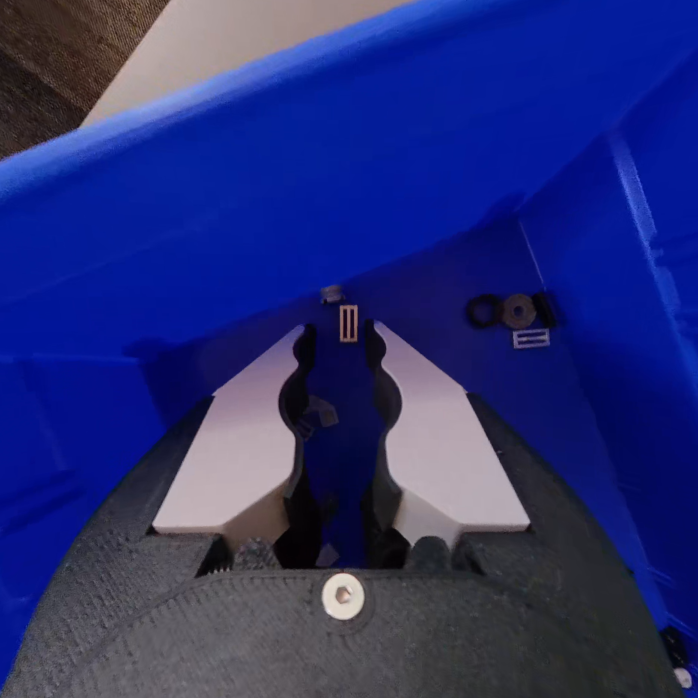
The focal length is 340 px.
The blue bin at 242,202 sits 7.9 centimeters from the camera.
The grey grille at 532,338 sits 15.6 centimeters from the camera.
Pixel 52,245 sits 6.8 centimeters from the camera.
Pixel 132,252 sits 8.0 centimeters from the camera.
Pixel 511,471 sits 7.3 centimeters from the camera.
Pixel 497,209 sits 14.5 centimeters from the camera.
